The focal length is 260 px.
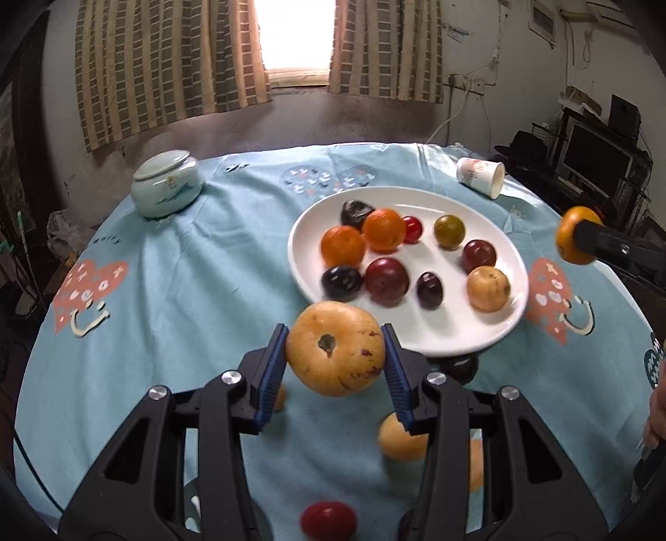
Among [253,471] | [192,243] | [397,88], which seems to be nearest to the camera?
[253,471]

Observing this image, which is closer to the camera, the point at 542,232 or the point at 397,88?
the point at 542,232

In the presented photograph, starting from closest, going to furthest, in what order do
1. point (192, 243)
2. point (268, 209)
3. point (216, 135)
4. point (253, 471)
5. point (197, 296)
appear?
1. point (253, 471)
2. point (197, 296)
3. point (192, 243)
4. point (268, 209)
5. point (216, 135)

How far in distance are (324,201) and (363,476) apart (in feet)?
0.94

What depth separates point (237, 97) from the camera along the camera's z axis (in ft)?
2.31

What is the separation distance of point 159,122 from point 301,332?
42.60 inches

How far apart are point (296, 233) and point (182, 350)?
0.16m

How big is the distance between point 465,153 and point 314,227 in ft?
1.66

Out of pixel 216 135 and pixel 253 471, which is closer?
pixel 253 471

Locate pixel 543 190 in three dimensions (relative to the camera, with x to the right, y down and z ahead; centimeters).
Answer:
(93.1, -32.4, 81.0)

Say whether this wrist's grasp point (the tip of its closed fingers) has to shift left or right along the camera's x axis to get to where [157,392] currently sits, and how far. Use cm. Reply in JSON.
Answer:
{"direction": "left", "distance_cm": 5.7}

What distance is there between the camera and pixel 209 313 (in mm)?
219

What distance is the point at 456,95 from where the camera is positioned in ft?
2.89

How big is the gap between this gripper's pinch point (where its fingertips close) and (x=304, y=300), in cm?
10.6

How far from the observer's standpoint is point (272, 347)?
0.321ft

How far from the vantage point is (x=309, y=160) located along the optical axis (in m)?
0.47

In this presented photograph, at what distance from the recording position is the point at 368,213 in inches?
11.68

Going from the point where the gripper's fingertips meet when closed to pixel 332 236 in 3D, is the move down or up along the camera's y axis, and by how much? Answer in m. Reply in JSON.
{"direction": "up", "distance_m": 0.060}

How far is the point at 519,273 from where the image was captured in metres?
0.22

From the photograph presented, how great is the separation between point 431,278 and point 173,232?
1.099 ft

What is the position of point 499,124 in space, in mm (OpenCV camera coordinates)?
(869, -726, 975)

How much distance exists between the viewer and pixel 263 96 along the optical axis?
2.553 feet

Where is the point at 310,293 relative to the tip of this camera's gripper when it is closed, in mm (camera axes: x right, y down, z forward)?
(-17, -12, 65)

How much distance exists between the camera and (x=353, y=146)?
21.64 inches

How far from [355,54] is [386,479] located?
1050mm

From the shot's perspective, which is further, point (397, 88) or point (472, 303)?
point (397, 88)

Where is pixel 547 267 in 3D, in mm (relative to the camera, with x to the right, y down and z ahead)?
(295, 5, 261)
